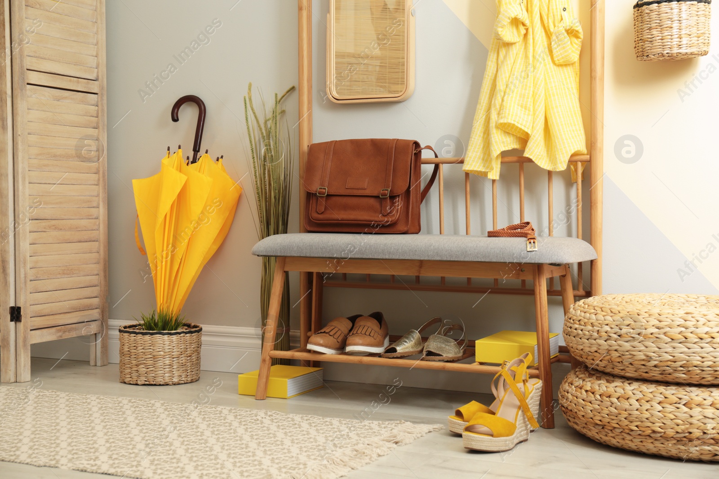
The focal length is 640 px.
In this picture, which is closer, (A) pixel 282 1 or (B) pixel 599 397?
(B) pixel 599 397

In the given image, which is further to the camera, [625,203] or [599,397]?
[625,203]

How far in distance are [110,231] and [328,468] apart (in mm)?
1769

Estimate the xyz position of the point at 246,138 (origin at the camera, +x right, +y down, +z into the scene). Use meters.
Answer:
(-0.43, -0.39, 2.47)

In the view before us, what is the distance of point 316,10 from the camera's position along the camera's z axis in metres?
2.33

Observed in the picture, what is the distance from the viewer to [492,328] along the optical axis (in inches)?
83.0

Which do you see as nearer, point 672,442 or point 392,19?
point 672,442

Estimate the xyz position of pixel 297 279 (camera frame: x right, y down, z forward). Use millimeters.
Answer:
(-229, 149, 2373)

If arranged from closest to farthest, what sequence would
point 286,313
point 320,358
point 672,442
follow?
point 672,442, point 320,358, point 286,313

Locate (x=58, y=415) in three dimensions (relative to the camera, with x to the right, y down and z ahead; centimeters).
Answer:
(-82, 48, 175)

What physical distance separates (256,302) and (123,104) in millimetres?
1014

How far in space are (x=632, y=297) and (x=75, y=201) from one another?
6.48 feet

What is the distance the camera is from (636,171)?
1950 millimetres

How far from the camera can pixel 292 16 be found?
2.38 m

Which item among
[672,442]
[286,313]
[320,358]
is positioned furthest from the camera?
[286,313]

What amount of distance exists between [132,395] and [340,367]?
70cm

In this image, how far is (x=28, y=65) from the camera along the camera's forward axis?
2.27 metres

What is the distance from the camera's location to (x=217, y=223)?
2.38 metres

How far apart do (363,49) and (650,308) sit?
50.9 inches

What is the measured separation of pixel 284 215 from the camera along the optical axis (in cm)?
230

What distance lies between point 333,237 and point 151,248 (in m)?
0.89

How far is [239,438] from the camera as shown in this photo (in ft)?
5.05

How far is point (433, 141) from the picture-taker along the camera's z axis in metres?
2.19
